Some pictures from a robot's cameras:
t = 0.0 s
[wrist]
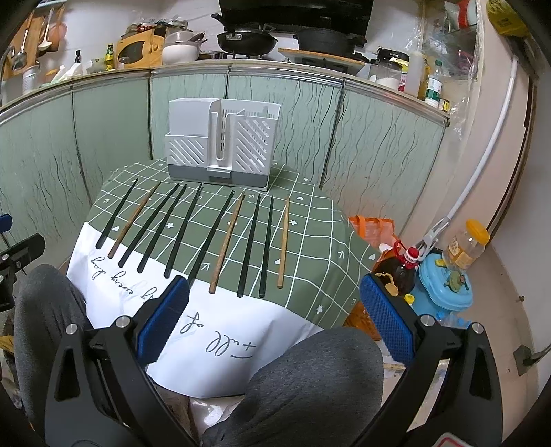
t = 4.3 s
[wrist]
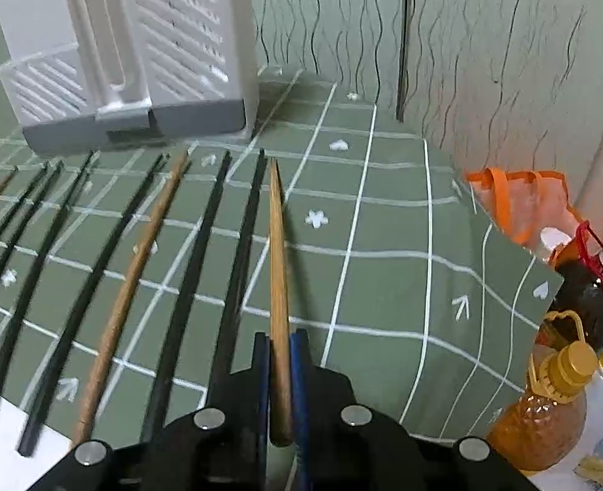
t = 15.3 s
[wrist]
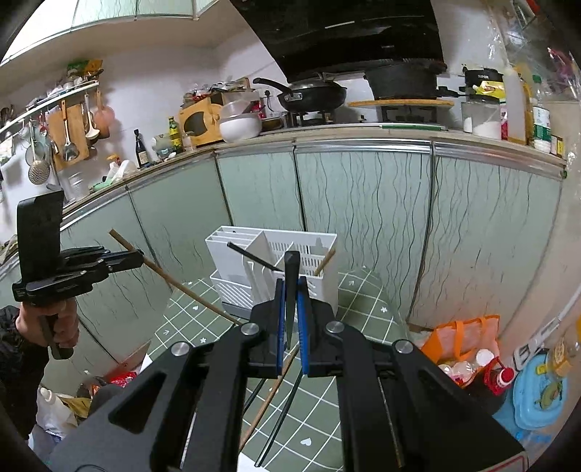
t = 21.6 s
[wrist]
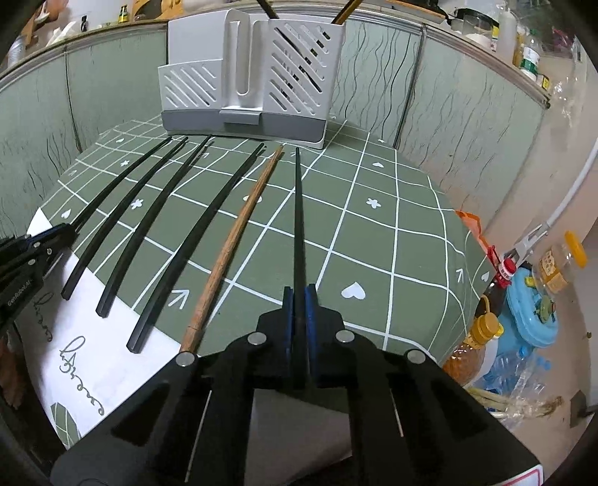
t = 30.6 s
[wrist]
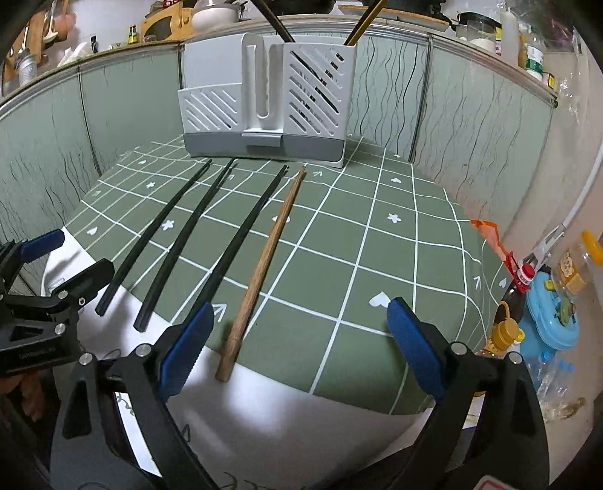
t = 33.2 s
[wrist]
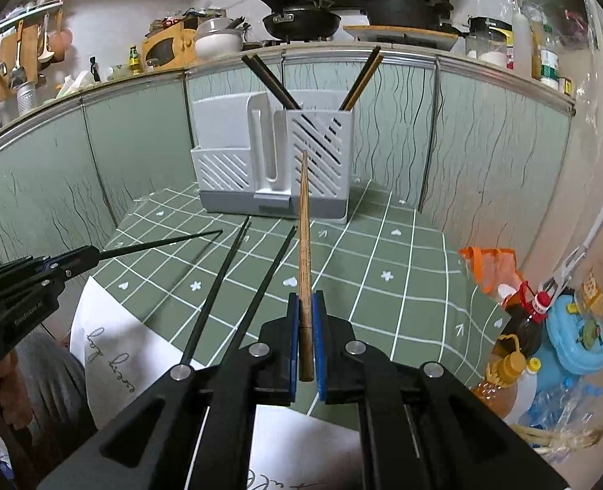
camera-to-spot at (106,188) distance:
0.645 meters
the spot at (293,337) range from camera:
0.087 meters
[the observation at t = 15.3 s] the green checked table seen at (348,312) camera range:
0.435 meters
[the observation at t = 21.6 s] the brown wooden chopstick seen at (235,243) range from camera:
0.154 meters
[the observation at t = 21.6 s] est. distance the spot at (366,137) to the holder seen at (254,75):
0.208 meters
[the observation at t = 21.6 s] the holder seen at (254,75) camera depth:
0.220 meters
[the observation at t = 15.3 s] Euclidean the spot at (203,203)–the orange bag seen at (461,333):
1.129 meters
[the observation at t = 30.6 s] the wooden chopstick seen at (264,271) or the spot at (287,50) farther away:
the spot at (287,50)
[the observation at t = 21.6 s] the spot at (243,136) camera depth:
0.276 meters
